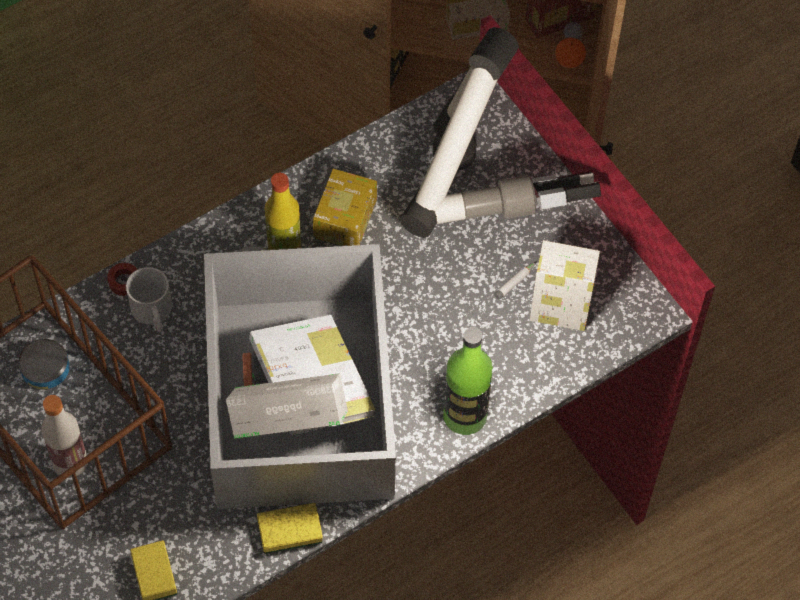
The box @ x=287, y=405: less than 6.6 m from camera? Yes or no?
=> Yes
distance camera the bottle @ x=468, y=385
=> About 3.43 m
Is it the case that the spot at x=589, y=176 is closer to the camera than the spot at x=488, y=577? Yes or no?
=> Yes
